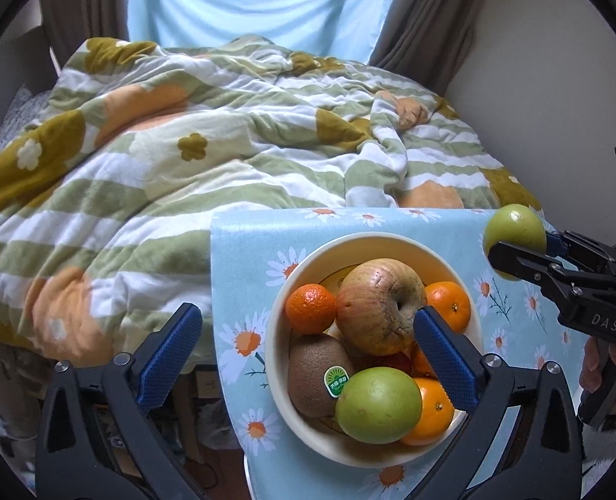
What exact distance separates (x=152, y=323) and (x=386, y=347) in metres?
0.333

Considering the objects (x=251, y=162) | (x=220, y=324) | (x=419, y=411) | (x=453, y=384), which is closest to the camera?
(x=453, y=384)

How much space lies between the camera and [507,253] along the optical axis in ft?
0.395

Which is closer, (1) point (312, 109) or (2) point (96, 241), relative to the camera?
(2) point (96, 241)

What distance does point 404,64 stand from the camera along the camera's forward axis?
39.57 inches

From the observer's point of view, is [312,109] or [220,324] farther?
[312,109]

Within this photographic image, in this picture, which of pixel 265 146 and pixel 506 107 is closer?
pixel 265 146

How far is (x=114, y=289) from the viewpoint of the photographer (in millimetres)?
319

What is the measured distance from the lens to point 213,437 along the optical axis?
52.7cm

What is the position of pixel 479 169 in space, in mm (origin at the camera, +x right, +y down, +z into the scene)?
(558, -253, 652)

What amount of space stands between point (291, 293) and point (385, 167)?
15.48 inches

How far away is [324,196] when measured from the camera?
476 millimetres

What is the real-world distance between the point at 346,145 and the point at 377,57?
945mm

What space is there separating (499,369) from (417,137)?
0.846 metres

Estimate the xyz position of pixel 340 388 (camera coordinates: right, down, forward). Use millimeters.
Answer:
(21, 91, 146)

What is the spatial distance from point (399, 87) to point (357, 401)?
1.155 m

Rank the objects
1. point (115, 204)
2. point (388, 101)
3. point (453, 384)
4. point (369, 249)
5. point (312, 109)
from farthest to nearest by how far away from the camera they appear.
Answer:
point (388, 101) → point (312, 109) → point (115, 204) → point (369, 249) → point (453, 384)

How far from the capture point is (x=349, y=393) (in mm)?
126

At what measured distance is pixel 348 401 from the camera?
0.400 ft

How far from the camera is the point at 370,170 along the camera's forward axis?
0.461 m

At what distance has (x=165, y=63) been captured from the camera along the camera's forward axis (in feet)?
1.433

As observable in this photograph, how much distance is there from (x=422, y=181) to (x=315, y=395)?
601mm

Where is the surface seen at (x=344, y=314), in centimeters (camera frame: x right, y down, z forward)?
(2.4, 4.3, 16.2)
